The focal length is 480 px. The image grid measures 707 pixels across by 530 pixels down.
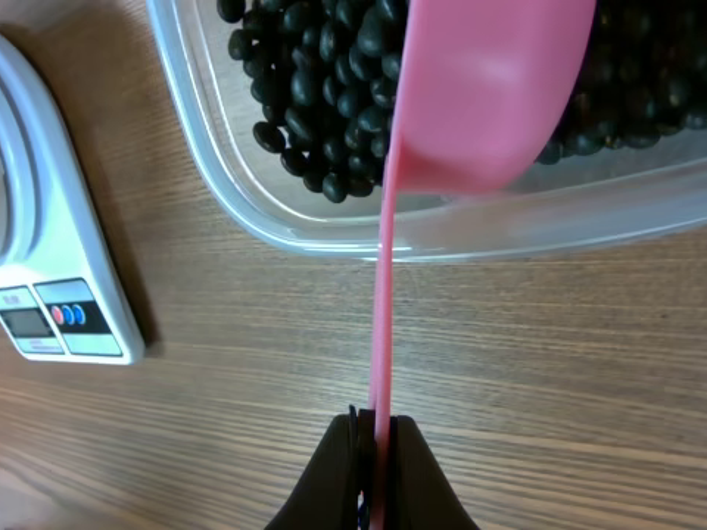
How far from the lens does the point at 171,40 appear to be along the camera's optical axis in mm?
131

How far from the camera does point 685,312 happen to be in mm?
149

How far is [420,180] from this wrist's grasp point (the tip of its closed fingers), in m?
0.062

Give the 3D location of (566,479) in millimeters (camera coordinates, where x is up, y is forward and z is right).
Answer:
(-87, 189, 86)

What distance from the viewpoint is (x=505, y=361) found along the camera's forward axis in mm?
187

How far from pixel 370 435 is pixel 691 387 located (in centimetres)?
13.2

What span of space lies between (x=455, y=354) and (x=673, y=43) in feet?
0.435

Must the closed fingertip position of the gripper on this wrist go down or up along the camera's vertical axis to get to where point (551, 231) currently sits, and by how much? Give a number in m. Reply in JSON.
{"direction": "up", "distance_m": 0.041}

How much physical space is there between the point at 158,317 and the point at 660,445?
0.886 ft

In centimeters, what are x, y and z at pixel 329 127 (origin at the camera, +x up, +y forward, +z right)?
(4.0, 13.7, -0.7)

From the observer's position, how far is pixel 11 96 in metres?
0.265

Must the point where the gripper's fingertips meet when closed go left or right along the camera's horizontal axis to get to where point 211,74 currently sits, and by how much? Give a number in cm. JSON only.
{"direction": "left", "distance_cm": 4.4}

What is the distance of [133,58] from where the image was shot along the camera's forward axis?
244mm

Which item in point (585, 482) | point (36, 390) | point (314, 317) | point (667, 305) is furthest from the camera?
point (36, 390)

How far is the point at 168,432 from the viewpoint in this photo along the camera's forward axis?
0.338 metres

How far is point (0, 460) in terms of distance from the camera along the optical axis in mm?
547

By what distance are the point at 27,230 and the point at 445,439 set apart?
0.260 m

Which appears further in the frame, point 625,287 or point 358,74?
point 625,287

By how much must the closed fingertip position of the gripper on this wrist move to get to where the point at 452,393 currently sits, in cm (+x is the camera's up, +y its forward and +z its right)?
(-2.1, 11.0, 3.9)

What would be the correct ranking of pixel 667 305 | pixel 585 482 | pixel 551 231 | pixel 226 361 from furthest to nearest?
pixel 226 361 → pixel 585 482 → pixel 667 305 → pixel 551 231

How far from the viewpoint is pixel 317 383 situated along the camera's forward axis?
0.805 feet

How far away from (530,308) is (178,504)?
316mm

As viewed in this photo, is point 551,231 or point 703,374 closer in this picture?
point 551,231

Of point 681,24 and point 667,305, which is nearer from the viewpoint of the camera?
point 681,24

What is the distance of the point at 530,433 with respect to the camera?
191 mm

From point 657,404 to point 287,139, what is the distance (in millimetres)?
154

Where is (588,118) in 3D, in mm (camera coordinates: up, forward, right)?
(36, 114, 58)
